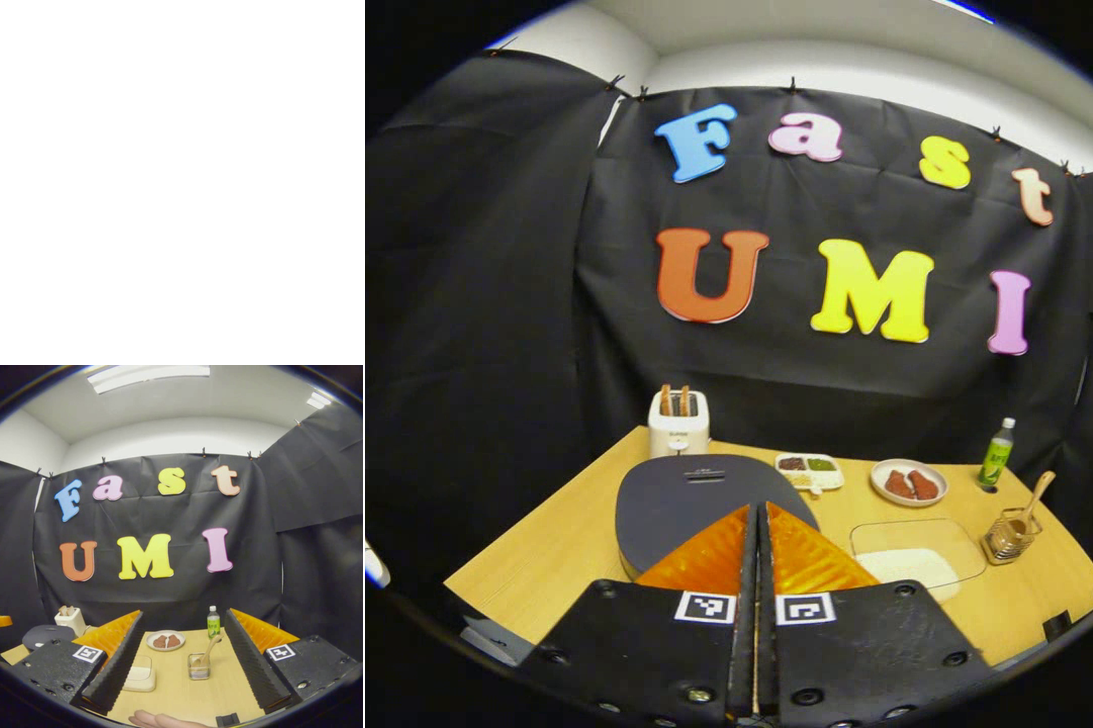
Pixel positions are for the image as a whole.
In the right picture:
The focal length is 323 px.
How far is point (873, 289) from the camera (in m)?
0.78
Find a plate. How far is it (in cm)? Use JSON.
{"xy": [909, 500], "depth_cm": 54.5}
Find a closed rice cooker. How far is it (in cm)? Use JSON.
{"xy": [693, 500], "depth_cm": 29.1}
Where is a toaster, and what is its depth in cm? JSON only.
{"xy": [679, 422], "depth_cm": 55.6}
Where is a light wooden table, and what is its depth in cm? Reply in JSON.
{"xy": [561, 550], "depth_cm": 33.1}
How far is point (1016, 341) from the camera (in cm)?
74.8
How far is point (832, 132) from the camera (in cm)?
67.5
